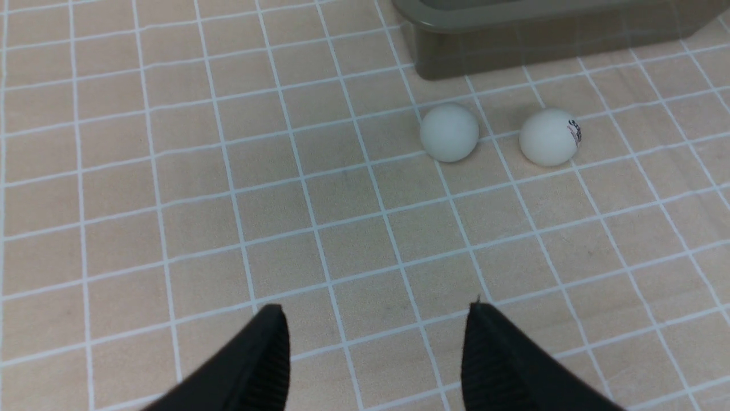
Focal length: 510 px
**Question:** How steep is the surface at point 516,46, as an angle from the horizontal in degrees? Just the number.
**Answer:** 74

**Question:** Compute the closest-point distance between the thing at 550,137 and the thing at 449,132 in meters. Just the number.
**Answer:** 0.032

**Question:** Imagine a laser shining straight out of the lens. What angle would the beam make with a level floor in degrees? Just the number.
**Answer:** 63

